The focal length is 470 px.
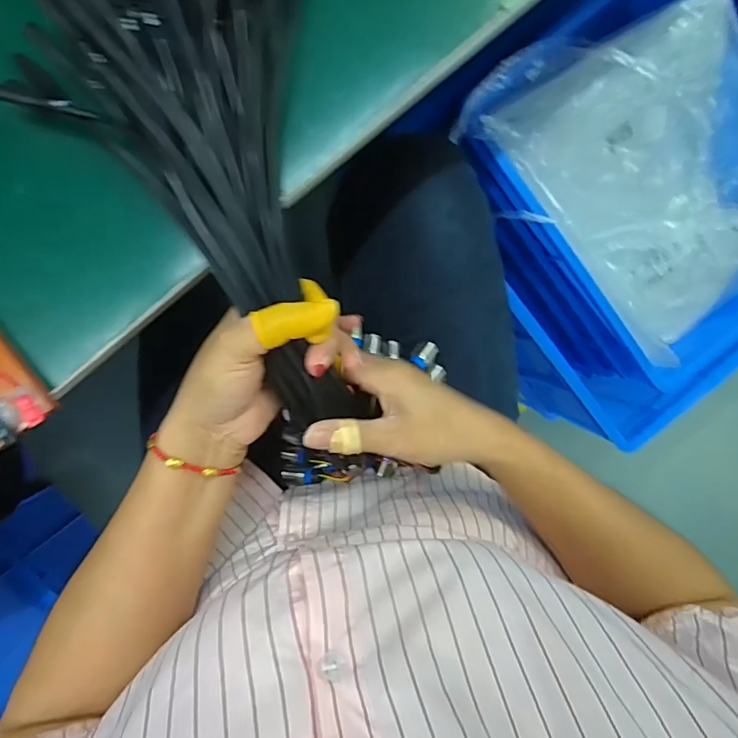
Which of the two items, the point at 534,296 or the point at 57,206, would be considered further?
the point at 534,296

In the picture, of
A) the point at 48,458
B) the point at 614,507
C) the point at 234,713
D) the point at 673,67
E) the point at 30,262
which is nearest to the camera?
the point at 234,713

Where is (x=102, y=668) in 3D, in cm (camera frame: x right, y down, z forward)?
(-16.8, 18.8, 29.7)

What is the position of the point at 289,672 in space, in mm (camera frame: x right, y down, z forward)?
(-38, 142, 222)

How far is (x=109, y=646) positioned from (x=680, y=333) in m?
0.712

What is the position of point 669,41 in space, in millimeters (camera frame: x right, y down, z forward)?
(330, -362, 524)

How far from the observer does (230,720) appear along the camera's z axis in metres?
0.207

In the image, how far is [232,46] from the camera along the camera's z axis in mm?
269

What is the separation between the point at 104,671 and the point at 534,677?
0.856 feet

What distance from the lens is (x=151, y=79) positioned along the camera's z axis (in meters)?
0.256

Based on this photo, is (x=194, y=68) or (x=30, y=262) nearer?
(x=194, y=68)

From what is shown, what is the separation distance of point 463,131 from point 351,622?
510 millimetres

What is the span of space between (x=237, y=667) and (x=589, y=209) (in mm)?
636

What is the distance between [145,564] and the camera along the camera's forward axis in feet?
1.027

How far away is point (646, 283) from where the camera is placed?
0.630 metres

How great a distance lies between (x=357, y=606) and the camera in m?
0.247

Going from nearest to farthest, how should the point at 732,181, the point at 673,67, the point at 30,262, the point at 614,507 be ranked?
the point at 614,507, the point at 30,262, the point at 673,67, the point at 732,181

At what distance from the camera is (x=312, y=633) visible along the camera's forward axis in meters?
0.235

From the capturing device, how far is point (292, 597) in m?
0.253

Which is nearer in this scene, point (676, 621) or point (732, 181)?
point (676, 621)

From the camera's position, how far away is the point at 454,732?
7.59 inches

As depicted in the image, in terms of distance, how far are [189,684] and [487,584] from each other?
0.154 meters

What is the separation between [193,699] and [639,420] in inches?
24.55
